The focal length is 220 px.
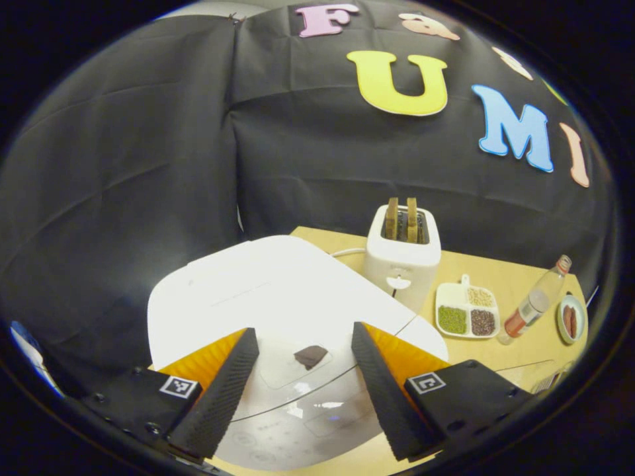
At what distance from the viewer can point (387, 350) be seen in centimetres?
10.9

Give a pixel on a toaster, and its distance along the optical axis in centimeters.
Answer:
(402,258), 33.1 centimeters

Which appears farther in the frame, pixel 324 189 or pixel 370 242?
pixel 324 189

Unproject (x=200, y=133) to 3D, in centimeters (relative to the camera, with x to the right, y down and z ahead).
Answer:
(-46.0, -48.2, 65.8)

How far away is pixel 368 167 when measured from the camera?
0.674 meters

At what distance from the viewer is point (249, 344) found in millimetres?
129

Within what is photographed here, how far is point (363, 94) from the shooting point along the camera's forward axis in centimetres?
54.2

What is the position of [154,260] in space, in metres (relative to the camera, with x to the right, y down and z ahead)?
(-0.615, 0.096, 0.622)

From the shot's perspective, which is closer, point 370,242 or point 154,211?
point 370,242

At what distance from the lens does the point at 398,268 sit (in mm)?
341

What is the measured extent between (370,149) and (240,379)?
73.2 centimetres

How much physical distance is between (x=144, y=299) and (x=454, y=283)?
3.451 feet

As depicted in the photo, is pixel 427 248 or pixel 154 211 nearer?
pixel 427 248

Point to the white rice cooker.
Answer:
(276, 305)

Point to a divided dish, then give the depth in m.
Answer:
(467, 314), 0.346 m

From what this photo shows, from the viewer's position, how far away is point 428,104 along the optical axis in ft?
1.543

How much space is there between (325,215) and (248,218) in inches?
15.52

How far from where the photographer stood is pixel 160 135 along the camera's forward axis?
51.6 centimetres

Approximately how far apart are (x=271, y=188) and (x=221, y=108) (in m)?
0.488

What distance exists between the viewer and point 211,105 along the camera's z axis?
0.641 meters
